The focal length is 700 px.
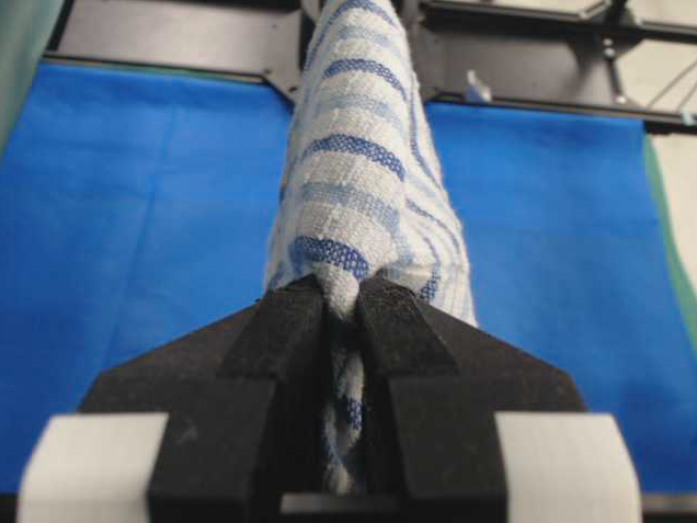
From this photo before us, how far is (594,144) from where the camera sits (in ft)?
2.601

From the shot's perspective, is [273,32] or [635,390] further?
[273,32]

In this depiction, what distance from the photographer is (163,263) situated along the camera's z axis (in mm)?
651

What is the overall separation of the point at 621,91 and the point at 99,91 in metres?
0.618

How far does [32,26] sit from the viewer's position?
0.748 metres

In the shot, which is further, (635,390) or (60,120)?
(60,120)

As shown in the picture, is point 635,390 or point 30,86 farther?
point 30,86

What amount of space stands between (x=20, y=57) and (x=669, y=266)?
70.5cm

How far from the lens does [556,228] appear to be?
28.20 inches

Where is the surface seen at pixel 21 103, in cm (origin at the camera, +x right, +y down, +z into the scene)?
(-35.2, -17.0, 73.9)

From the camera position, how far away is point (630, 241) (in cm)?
71.5

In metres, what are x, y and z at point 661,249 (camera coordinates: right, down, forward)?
(0.318, -0.012, 0.712)

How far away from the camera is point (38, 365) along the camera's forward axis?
9.8 centimetres

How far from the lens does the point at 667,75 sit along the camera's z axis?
883 mm

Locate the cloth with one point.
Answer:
(358, 174)

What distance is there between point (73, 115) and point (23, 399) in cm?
72.7

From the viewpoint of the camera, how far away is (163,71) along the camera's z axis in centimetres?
78.5

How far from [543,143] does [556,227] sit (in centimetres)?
12.1
